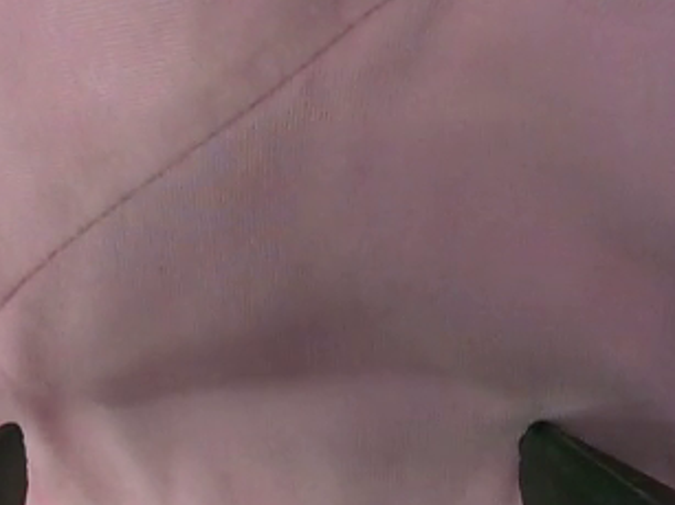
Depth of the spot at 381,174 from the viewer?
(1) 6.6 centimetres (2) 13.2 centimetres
2

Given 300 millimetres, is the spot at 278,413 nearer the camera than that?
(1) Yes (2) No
1

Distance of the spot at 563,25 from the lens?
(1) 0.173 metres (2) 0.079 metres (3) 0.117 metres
3

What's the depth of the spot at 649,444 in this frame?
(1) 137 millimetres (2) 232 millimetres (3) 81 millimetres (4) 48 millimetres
1

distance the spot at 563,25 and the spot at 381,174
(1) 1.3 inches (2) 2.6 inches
1

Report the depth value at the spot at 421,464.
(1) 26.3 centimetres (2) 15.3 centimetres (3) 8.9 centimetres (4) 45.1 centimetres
2

